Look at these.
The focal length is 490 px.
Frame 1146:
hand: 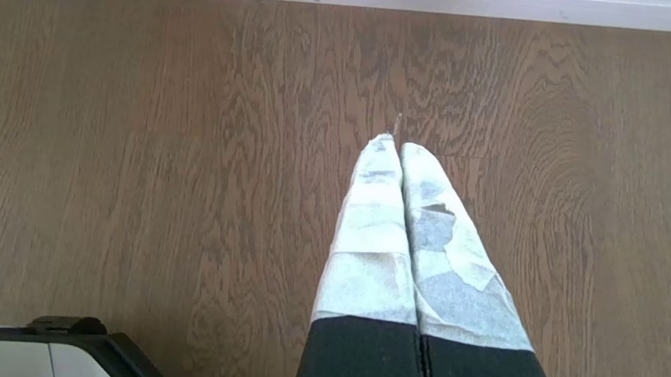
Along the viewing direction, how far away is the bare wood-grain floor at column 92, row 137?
Roughly 69.0 cm
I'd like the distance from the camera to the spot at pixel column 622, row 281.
Roughly 63.3 cm
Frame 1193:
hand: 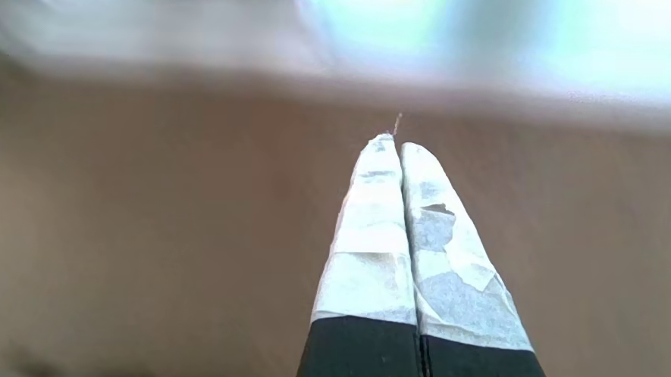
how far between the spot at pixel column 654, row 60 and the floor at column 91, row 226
Roughly 85.5 cm
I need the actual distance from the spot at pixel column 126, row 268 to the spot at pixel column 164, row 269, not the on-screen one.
Roughly 6.2 cm
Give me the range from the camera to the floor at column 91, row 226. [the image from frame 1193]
Roughly 79.0 cm
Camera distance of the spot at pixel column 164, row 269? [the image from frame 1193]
Roughly 75.2 cm
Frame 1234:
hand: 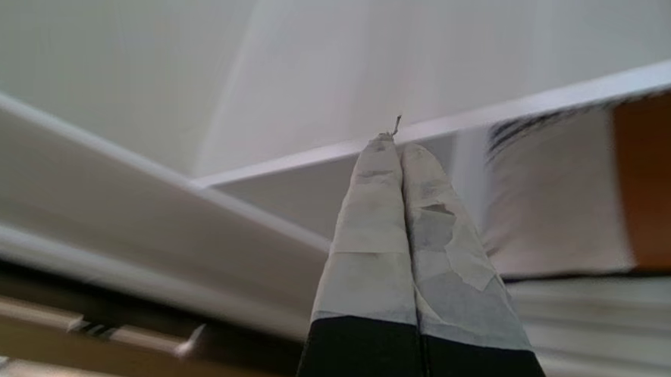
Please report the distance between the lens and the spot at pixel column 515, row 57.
Roughly 25.9 cm
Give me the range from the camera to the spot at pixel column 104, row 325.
Roughly 59.8 cm
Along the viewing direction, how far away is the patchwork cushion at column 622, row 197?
Roughly 51.6 cm
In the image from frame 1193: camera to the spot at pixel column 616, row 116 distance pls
Roughly 72.6 cm
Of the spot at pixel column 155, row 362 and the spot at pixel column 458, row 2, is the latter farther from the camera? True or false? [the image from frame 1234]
False
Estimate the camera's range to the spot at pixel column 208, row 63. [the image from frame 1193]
Roughly 80.8 cm
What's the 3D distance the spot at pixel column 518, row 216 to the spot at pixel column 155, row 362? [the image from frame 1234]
Roughly 50.4 cm
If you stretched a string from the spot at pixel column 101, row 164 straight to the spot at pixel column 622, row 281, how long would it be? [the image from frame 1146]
Roughly 72.4 cm
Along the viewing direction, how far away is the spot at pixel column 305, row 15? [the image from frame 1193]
Roughly 80.0 cm
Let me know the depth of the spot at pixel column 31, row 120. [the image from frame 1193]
Roughly 87.2 cm
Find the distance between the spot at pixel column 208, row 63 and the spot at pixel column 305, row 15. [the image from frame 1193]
Roughly 18.0 cm
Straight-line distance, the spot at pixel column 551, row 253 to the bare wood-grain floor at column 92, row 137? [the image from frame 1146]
Roughly 65.1 cm
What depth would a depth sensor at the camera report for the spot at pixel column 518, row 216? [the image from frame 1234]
Roughly 60.9 cm
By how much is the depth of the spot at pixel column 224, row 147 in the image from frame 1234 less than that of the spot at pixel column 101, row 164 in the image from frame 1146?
16.6 cm
